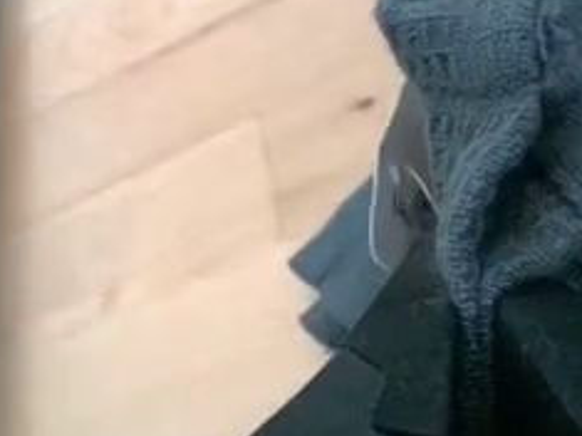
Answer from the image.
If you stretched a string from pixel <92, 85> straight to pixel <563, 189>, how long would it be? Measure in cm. My estimate is 24.9 centimetres.
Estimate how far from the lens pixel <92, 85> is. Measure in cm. It's roughly 31.1 centimetres from the lens.
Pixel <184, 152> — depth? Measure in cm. 27.6 centimetres.
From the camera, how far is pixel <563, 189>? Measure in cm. The depth is 9.1 centimetres.
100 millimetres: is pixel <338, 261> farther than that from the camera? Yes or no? yes
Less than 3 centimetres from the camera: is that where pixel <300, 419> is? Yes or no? no
